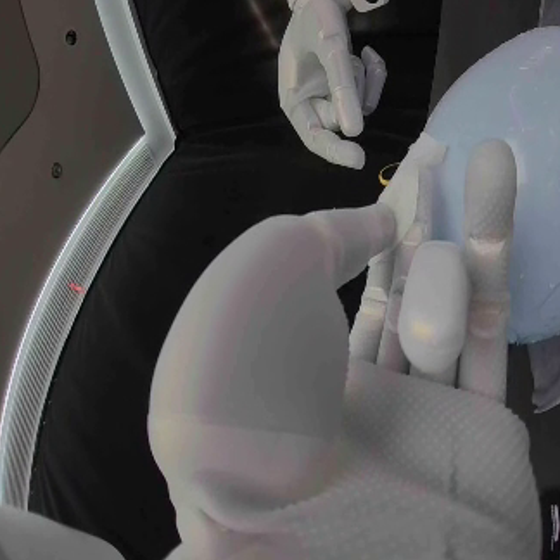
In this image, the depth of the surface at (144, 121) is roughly 123.6 centimetres.
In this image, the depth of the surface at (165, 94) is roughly 127.9 centimetres.
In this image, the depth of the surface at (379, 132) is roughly 90.5 centimetres.
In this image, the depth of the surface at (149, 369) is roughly 80.5 centimetres.
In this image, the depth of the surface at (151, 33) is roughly 99.4 centimetres.
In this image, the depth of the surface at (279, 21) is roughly 78.6 centimetres.
